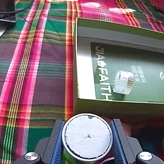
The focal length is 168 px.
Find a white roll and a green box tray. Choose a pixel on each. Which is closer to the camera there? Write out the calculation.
White roll: pixel (123, 82), depth ≈ 18.9 cm
Green box tray: pixel (141, 107), depth ≈ 16.5 cm
Comparison: 16.5 < 18.9
Closer to the camera: green box tray
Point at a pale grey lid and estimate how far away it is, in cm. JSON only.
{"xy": [88, 137], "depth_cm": 10.6}
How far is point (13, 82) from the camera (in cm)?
19.1
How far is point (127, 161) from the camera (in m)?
0.07
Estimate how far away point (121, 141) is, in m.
0.09
